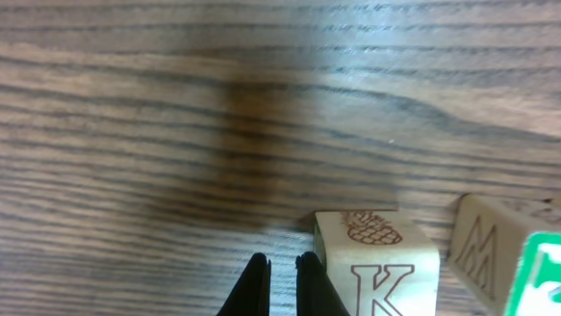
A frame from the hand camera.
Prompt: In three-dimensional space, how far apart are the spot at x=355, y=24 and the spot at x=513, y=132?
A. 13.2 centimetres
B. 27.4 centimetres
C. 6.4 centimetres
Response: C. 6.4 centimetres

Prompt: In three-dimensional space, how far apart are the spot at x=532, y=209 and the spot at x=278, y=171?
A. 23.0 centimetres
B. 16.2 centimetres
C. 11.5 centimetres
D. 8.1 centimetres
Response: D. 8.1 centimetres

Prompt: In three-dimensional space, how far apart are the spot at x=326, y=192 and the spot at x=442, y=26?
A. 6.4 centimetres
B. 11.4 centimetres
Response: A. 6.4 centimetres

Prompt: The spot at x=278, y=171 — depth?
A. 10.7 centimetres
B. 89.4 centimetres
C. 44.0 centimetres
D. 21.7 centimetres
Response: A. 10.7 centimetres

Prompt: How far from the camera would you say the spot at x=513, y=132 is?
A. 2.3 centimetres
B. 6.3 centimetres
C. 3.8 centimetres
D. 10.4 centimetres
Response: D. 10.4 centimetres

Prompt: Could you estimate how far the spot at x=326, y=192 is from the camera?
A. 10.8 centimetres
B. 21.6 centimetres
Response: A. 10.8 centimetres

